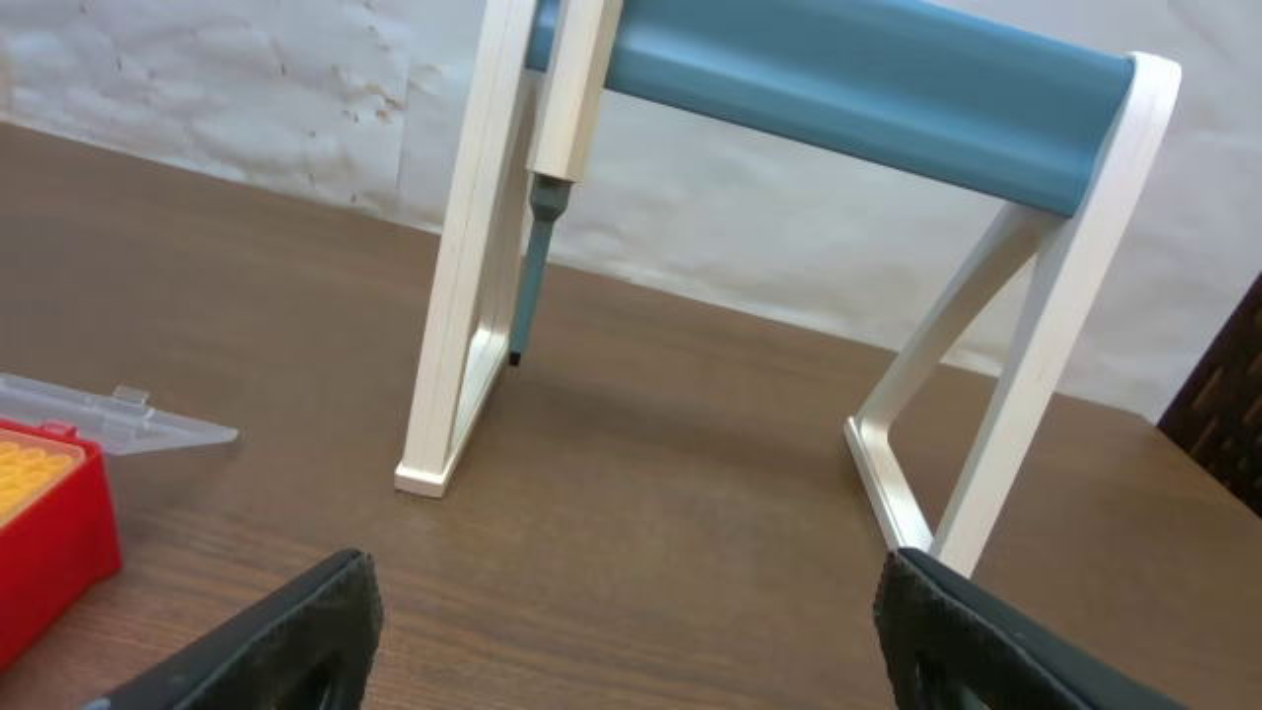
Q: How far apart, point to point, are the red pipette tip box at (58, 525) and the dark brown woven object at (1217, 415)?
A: 93 cm
